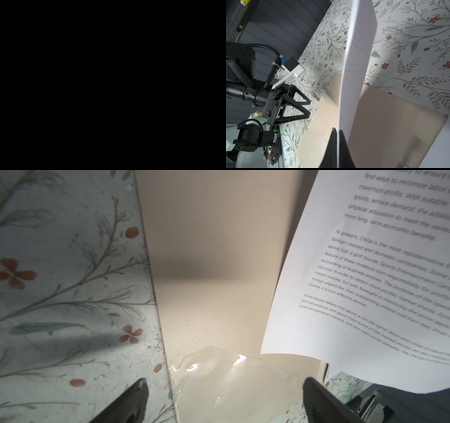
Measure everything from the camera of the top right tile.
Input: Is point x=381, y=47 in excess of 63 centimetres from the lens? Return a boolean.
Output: false
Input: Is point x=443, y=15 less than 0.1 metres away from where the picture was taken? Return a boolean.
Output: false
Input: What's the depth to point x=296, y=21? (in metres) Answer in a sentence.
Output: Along the camera's viewing axis, point x=296, y=21 is 0.547 metres out.
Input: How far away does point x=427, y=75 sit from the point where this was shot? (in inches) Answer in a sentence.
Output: In this image, the depth of point x=427, y=75 is roughly 7.2 inches.
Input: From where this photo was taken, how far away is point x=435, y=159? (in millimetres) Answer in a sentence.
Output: The estimated depth of point x=435, y=159 from the camera is 146 millimetres.
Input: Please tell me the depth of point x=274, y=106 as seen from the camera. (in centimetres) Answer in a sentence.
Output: The depth of point x=274, y=106 is 21.0 centimetres.
